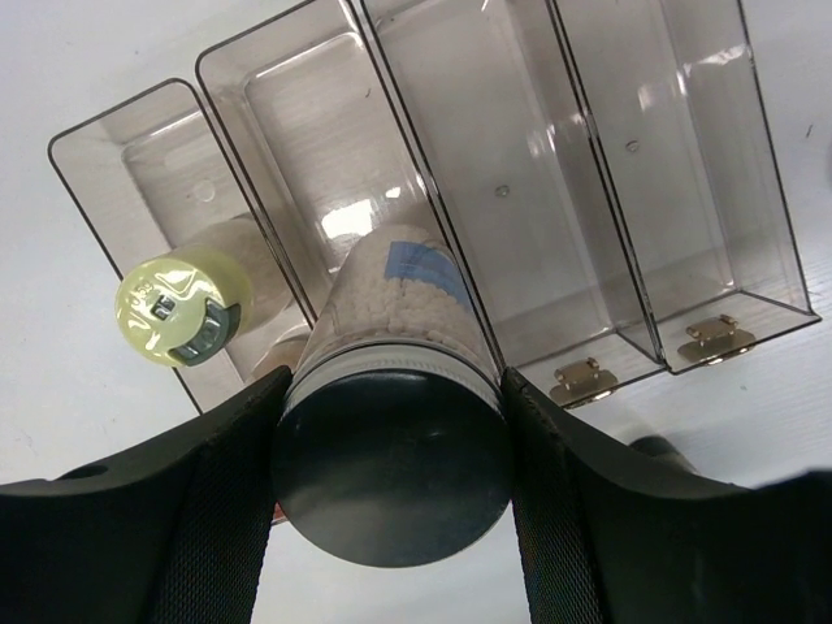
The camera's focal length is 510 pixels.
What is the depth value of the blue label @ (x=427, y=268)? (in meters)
0.175 meters

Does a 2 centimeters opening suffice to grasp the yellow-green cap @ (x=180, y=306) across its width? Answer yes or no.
no

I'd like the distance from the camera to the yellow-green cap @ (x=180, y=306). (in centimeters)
20.7 centimeters

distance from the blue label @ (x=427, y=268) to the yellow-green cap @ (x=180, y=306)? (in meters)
0.106 meters

